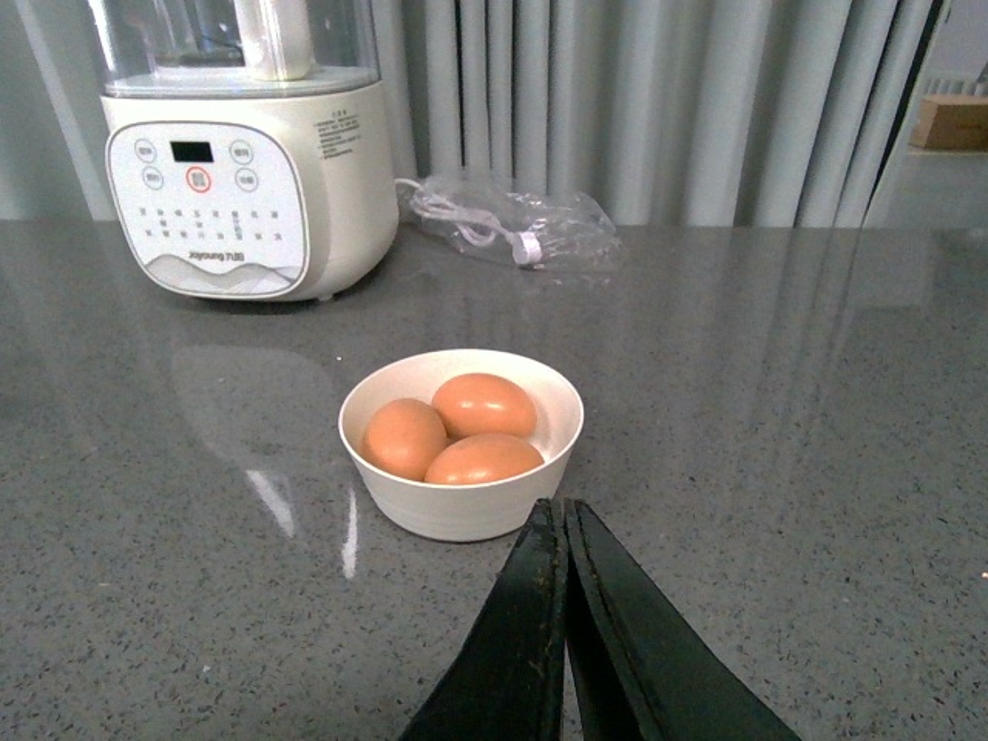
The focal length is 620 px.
1. The left gripper takes the egg at column 479, row 459 and the right gripper takes the white bowl at column 482, row 510, both held across their width. Which gripper is opened further, left arm or right arm?
A: right arm B: left arm
A
2. If an opening were sized for the egg at column 479, row 459 but the white bowl at column 482, row 510 needed to pass through, would it be too narrow or too wide?
A: too narrow B: too wide
A
